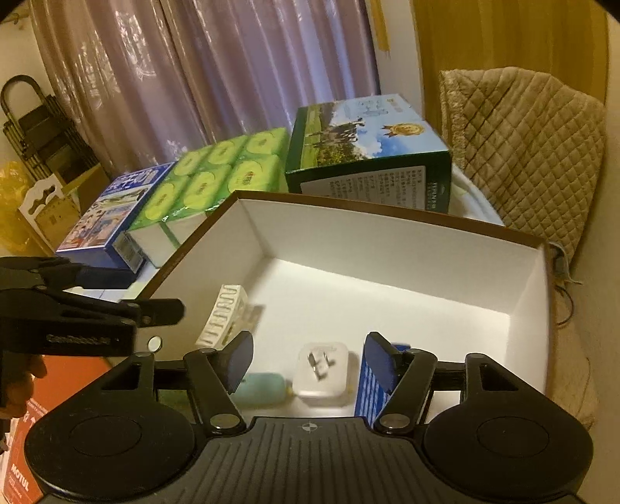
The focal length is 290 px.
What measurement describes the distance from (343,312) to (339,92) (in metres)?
1.196

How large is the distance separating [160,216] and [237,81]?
3.624 ft

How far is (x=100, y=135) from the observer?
4.407ft

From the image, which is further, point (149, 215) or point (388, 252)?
point (149, 215)

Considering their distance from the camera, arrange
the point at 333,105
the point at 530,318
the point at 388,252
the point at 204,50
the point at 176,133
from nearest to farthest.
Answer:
1. the point at 530,318
2. the point at 388,252
3. the point at 333,105
4. the point at 204,50
5. the point at 176,133

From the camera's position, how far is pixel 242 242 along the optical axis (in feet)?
1.207

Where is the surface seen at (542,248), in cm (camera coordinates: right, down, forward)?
(19.6, -1.7, 18.5)

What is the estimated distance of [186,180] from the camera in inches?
17.97

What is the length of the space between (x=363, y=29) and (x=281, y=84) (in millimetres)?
457

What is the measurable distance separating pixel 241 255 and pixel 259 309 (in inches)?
2.95

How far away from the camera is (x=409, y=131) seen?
0.332 metres

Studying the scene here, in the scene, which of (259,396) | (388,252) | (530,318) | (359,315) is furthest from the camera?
(359,315)

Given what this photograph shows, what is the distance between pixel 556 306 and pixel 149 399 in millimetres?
233

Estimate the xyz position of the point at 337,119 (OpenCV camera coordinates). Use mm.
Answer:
(45, -232, 408)

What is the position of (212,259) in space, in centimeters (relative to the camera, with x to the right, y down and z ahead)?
(-11.3, -1.1, 32.8)

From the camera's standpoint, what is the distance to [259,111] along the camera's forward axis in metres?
1.276

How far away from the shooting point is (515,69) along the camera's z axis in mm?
328

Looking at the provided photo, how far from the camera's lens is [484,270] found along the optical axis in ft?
0.792

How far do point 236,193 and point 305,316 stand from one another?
0.169m

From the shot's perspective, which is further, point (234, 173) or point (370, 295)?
point (234, 173)

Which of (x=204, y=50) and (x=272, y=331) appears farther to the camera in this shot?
(x=204, y=50)

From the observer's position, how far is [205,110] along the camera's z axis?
1.188m

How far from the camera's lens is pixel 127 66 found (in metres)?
1.023
